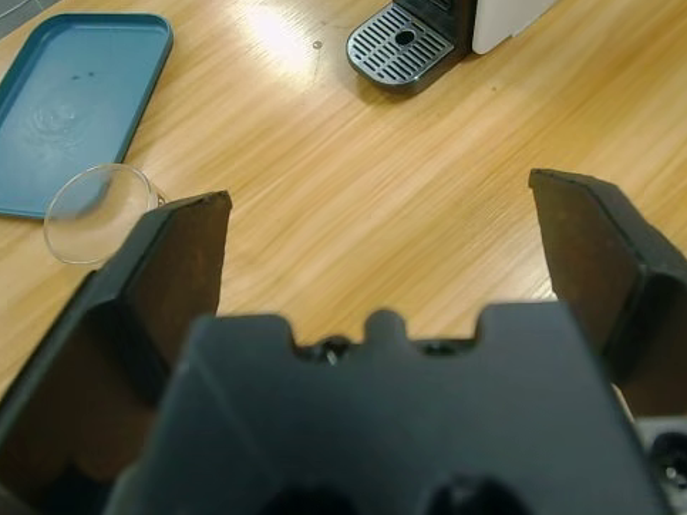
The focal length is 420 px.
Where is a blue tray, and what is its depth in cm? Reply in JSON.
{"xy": [66, 107], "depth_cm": 42.0}
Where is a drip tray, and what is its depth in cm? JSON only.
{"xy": [391, 47], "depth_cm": 38.3}
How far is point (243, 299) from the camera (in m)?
0.329
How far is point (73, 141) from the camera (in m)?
0.402
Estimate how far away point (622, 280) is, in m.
0.084
